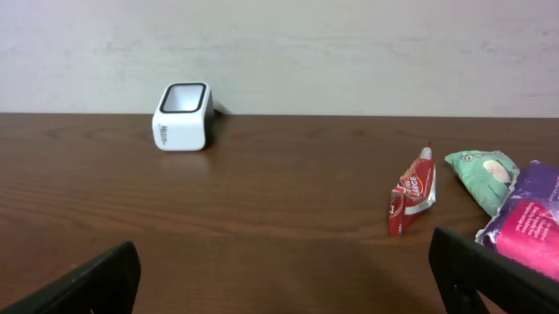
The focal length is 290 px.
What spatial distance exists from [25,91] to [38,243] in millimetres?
505

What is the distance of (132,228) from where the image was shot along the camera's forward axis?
34.0cm

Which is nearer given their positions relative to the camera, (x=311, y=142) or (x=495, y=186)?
(x=495, y=186)

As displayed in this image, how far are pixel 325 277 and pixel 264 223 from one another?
0.319ft

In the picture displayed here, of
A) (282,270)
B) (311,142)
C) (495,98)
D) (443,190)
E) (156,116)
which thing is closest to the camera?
(282,270)

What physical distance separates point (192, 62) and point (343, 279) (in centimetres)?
48.6

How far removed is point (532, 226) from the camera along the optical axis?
25.9cm

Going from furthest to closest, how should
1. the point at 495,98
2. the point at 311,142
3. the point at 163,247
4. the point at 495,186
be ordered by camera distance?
the point at 495,98, the point at 311,142, the point at 495,186, the point at 163,247

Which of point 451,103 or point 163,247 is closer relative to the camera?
point 163,247

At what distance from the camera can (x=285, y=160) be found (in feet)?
1.51

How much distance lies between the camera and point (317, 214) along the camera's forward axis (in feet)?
1.16

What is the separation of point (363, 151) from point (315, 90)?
170 mm

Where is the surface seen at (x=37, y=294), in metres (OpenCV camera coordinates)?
(-0.054, 0.031, 0.064)

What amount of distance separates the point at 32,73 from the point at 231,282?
2.202 ft

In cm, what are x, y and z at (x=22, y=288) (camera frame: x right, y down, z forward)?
(-24.7, 12.7, 27.3)

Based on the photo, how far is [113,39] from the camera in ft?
1.84

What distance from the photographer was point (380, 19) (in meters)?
0.50

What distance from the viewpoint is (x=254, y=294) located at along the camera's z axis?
0.27 metres

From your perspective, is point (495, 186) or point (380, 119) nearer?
point (495, 186)

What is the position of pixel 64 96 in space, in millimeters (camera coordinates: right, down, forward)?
(-485, -137, 638)

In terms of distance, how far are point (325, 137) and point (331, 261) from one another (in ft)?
0.89

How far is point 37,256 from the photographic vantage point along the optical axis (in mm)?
307

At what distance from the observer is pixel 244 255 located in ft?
1.00
